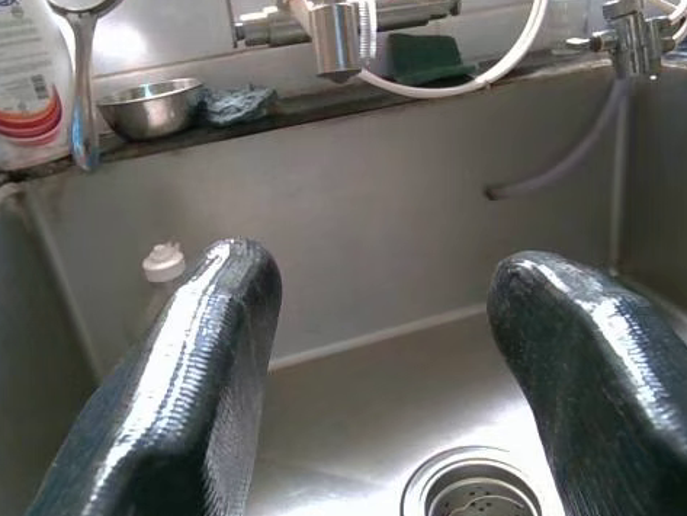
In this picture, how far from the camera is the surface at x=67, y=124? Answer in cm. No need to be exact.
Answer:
Approximately 45 cm.
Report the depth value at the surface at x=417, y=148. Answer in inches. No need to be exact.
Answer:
Approximately 21 in.
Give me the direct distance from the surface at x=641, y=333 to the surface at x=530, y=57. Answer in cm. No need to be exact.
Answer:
Approximately 53 cm.
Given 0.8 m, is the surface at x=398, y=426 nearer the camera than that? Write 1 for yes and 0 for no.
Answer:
1
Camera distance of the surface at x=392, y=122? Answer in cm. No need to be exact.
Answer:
Approximately 51 cm.
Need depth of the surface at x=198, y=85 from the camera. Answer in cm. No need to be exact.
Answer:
Approximately 50 cm.
